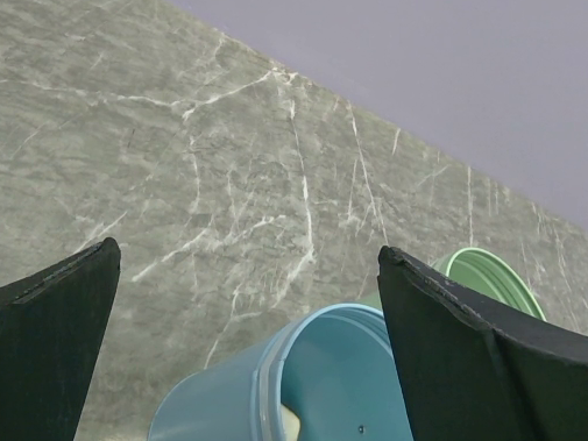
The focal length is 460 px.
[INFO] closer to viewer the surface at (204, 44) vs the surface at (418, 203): surface at (204, 44)
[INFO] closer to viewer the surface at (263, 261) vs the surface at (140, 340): surface at (140, 340)
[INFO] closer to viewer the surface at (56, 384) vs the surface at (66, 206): surface at (56, 384)
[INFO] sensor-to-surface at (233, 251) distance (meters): 0.396
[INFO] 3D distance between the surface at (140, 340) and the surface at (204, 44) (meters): 0.338
